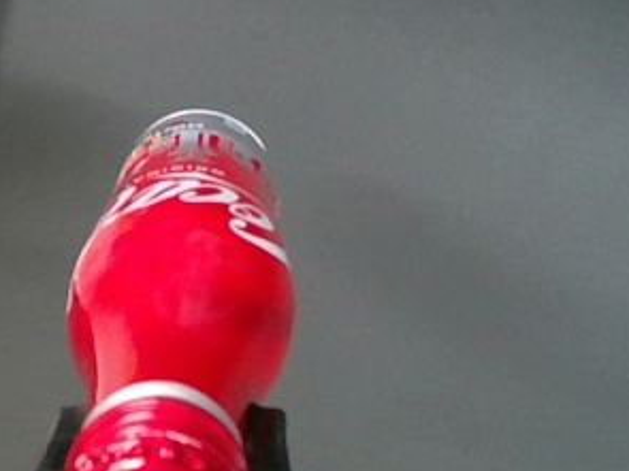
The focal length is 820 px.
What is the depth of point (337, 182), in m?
0.458
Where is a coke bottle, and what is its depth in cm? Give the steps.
Location: (178, 299)
Opposite edges: (76, 357), (278, 374)
Apparent span = sqrt((278 - 76)^2 + (374 - 357)^2) = 203 px
True span ≈ 4.0 cm
Depth = focal length * true span / apparent span = 820 * 4.0 / 203 = 16.2 cm
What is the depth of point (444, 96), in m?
0.446
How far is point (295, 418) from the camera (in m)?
0.492
